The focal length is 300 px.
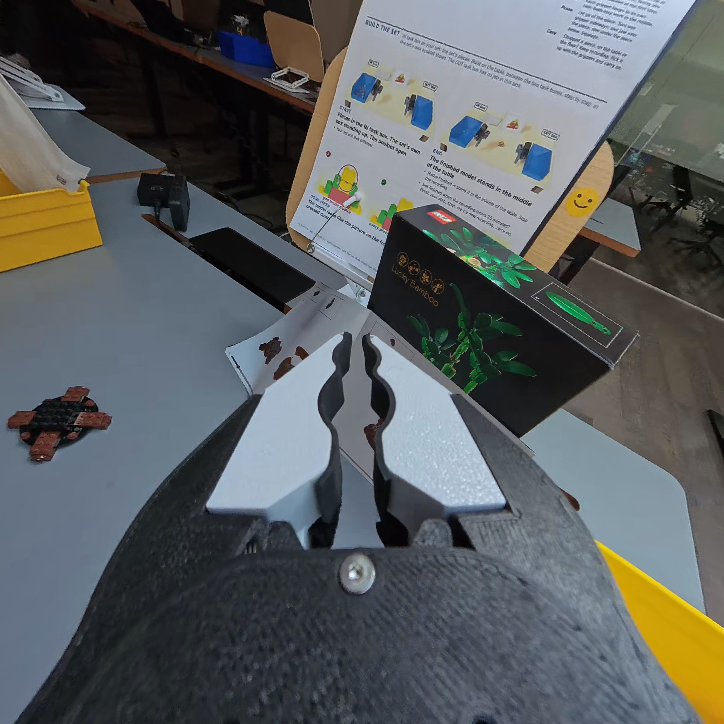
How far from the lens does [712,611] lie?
3.632 feet

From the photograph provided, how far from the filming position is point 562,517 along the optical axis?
0.203 ft

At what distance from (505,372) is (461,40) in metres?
0.33

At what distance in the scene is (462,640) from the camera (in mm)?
43

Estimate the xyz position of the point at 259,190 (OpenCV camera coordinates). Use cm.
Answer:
(-81.6, -136.1, 241.3)

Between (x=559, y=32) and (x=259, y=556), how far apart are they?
433mm

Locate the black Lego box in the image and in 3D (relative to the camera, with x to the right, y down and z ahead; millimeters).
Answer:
(497, 321), at (98, -29, 219)

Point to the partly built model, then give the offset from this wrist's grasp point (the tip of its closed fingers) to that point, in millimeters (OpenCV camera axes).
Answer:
[59, 421], offset (-313, 75, 163)

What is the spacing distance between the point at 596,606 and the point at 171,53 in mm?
2921

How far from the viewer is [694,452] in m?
1.64

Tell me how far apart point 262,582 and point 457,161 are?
1.272 feet

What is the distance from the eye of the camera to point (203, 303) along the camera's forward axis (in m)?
0.50

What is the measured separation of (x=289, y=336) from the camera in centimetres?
42.2

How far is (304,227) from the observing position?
0.42 m

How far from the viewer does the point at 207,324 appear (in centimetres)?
47.0

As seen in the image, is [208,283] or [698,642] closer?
[698,642]

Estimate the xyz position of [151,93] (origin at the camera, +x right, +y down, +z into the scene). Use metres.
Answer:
(-1.679, -2.146, 2.426)

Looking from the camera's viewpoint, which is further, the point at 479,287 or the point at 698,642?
the point at 698,642

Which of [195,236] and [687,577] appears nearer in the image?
[687,577]
